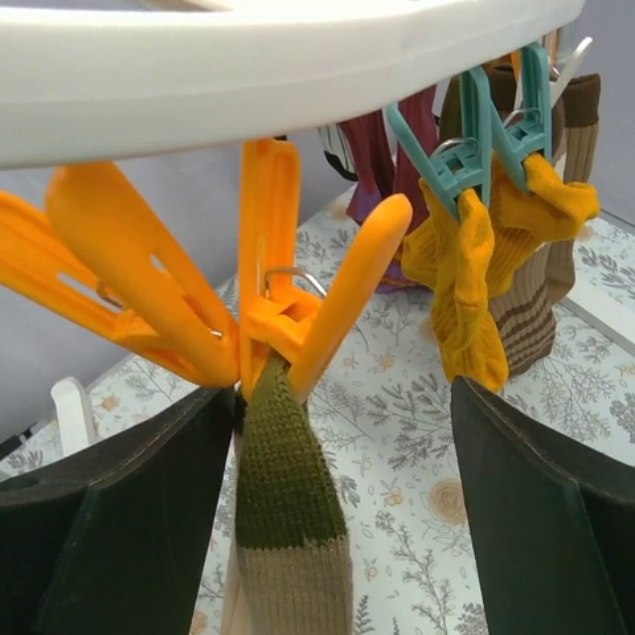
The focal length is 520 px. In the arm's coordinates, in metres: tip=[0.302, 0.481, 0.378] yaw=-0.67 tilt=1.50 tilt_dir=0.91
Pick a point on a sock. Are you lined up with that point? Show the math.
Sock: pixel (294, 556)
Going straight down, the gripper lands at: (340, 390)
Error right in the picture ≈ -0.007 m
Error up in the picture ≈ -0.048 m
Picture right, in the arm's axes = (cos(yaw), sin(yaw)) = (cos(-0.67), sin(-0.67)) = (0.784, -0.621)
Picture up, in the arm's axes = (-sin(yaw), cos(yaw)) = (0.621, 0.784)
Move = error right * picture right + error up * picture up = -0.007 * (0.784, -0.621) + (-0.048) * (0.621, 0.784) = (-0.035, -0.033) m
Target = tip + move = (0.302, 0.481) + (-0.035, -0.033) = (0.267, 0.448) m
Length of the move = sqrt((-0.035)^2 + (-0.033)^2) = 0.048 m
Lined up (within 0.02 m)? 0.048 >= 0.02, so no
